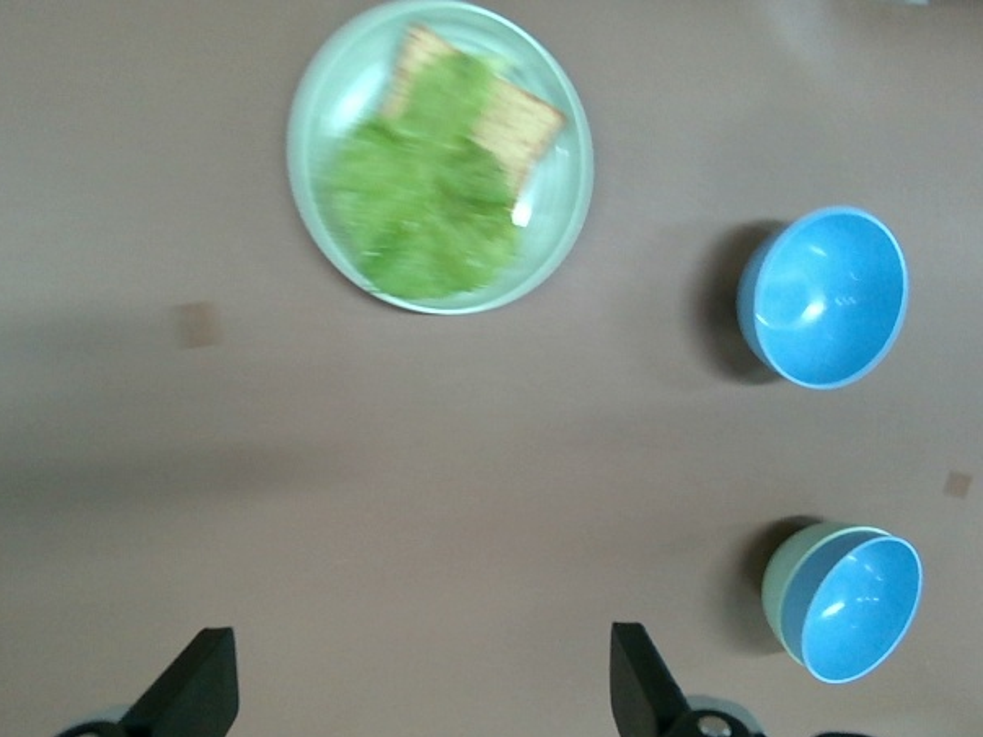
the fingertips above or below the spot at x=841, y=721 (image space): above
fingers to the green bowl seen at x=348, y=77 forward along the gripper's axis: 10.5 in
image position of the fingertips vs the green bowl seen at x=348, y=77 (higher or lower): lower
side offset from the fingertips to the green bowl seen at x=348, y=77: 2.6 in left
